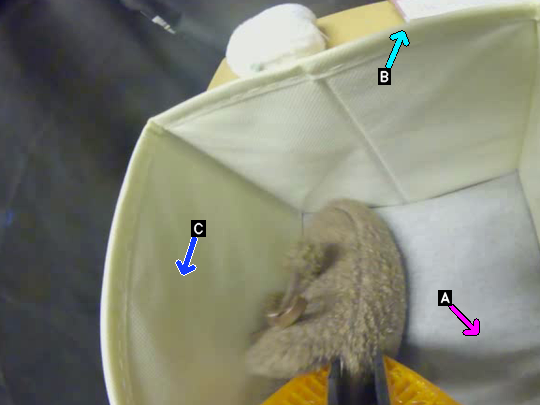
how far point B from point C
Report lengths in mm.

152

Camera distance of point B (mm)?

85

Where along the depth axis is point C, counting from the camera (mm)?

149

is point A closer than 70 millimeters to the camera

No.

